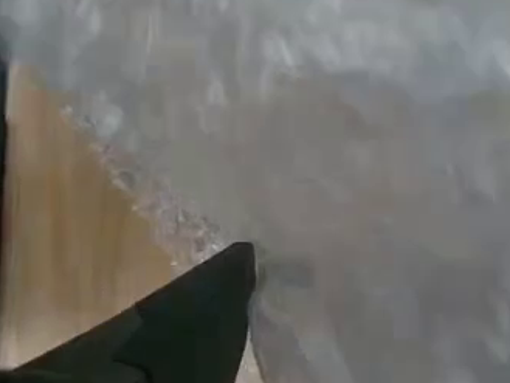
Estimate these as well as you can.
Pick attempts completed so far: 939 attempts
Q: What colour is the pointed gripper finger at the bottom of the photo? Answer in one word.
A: Black
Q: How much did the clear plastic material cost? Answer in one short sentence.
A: The photo can't tell us what the plastic cost.
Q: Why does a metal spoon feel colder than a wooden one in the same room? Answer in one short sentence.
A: Metal conducts heat away from your hand faster than wood does.
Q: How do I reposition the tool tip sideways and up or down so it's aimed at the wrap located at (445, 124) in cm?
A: right: 2.6, then up: 1.8
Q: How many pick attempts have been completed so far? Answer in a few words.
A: 939 attempts
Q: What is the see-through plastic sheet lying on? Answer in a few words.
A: A light brown, wood-like surface
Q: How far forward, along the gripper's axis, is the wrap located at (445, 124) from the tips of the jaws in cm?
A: 4.5
